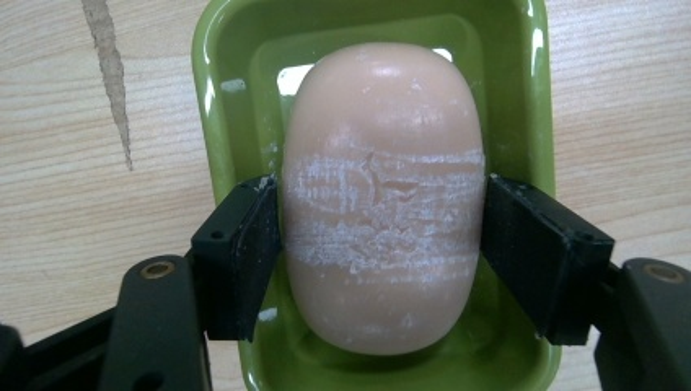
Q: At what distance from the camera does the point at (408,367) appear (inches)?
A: 4.7 inches
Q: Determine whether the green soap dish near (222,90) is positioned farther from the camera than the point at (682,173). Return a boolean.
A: false
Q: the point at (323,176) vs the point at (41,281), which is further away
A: the point at (41,281)
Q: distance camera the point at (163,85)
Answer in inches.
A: 5.1 inches
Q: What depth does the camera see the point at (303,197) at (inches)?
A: 3.3 inches
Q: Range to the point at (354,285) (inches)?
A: 3.3 inches
